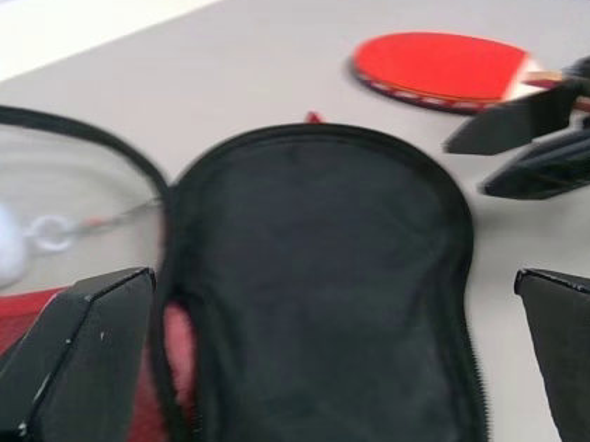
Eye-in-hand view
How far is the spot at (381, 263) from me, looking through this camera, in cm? 29.3 cm.
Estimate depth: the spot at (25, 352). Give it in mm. 66 mm.
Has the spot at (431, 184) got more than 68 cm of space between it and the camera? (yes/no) No.
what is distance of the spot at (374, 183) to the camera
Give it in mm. 350 mm.
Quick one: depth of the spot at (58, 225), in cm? 32.5 cm.
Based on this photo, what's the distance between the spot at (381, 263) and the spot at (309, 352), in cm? 7.2 cm.
